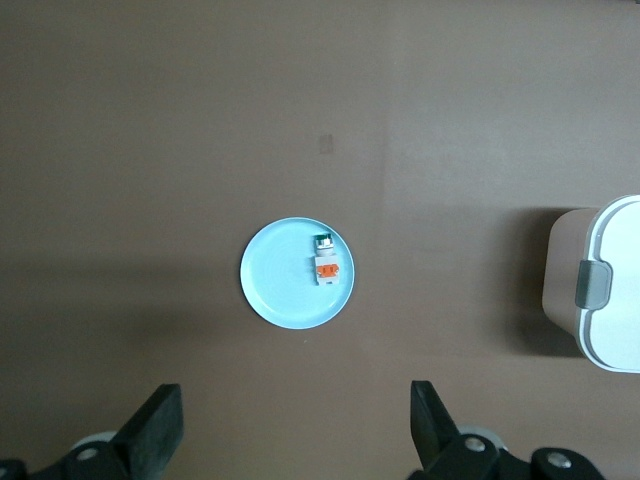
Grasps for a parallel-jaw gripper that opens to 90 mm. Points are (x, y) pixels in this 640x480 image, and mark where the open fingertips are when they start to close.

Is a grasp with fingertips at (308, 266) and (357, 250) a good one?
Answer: Yes

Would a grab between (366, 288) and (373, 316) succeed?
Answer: No

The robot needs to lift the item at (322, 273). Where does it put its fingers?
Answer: [[310, 276], [357, 288]]

